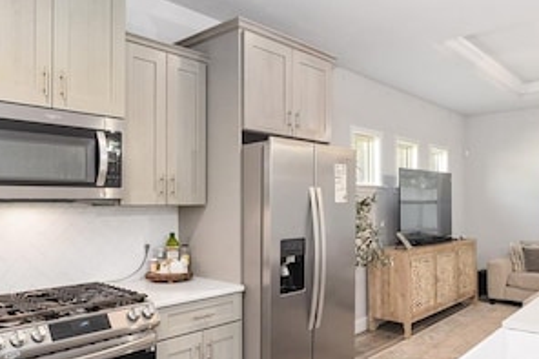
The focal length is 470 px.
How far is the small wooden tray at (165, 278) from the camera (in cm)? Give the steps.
Edges: (144, 277), (192, 277)
Real span ≈ 28.7 cm
Apparent span = 192 - 144 = 48 px
Depth = focal length · real span / apparent span = 470 · 28.7 / 48 = 281.0 cm
